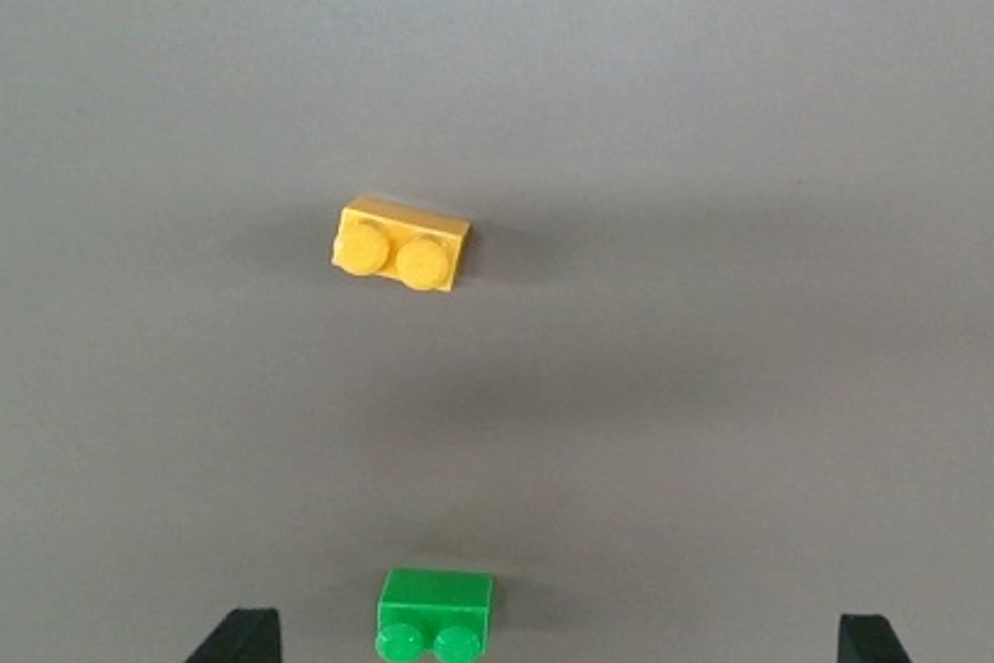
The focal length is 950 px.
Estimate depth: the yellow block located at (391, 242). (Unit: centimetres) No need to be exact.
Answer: around 48 cm
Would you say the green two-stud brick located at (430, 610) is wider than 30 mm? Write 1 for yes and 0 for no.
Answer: 1
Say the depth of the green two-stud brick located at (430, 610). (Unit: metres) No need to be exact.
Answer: around 0.54 m
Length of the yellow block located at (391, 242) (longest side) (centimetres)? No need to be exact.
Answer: around 6 cm
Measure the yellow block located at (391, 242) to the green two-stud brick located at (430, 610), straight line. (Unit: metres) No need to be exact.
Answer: around 0.22 m
